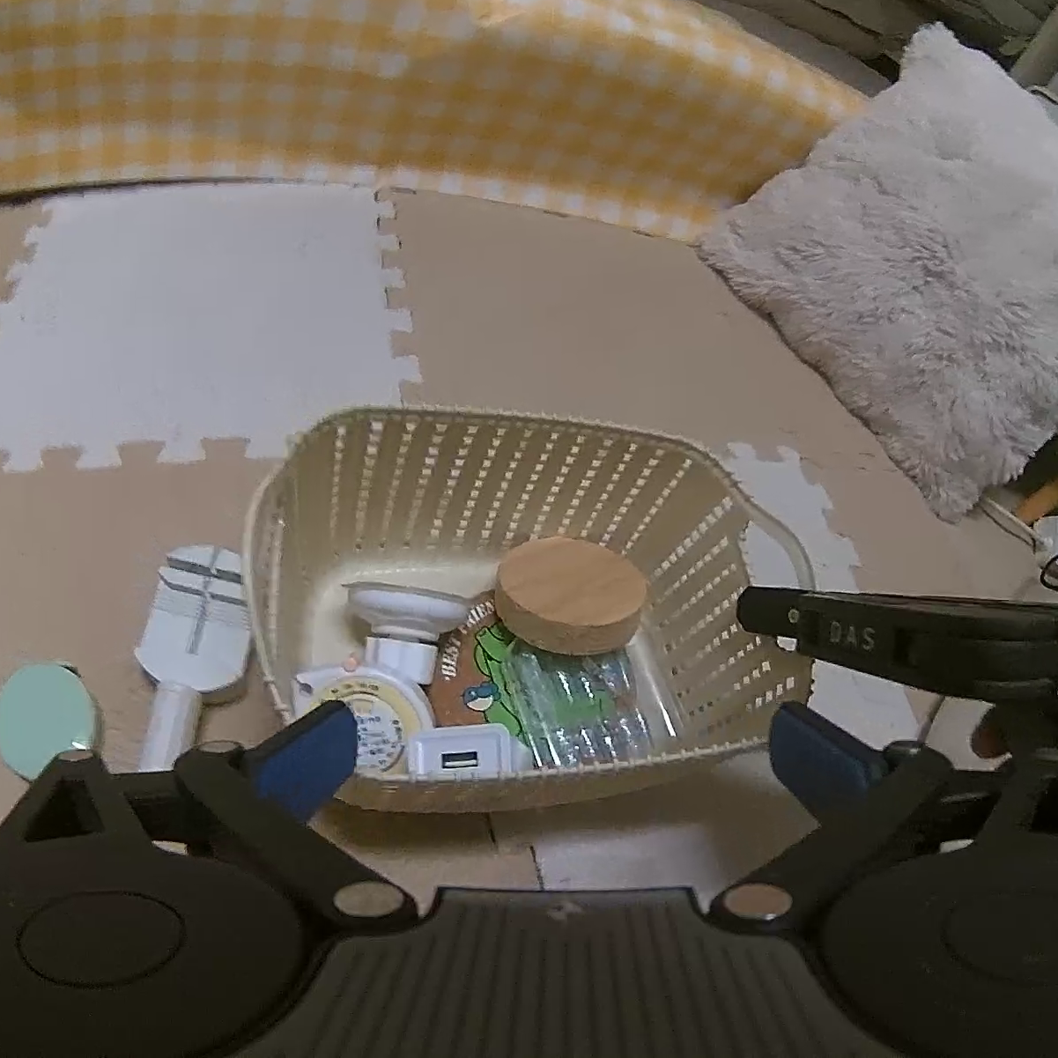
Q1. Dragging a cursor across the photo from the right edge to the left edge, which would it pass first, the mint green disc near [48, 720] or the wooden disc near [572, 592]?
A1. the wooden disc

Q2. The fluffy pillow near [944, 266] lands on which side, right or left, if the image is flipped side-to-side?
A2. left

Q3. Within the frame, could more equal-width items be lined up side by side to the left of the mint green disc near [48, 720] than to its right?
A3. no

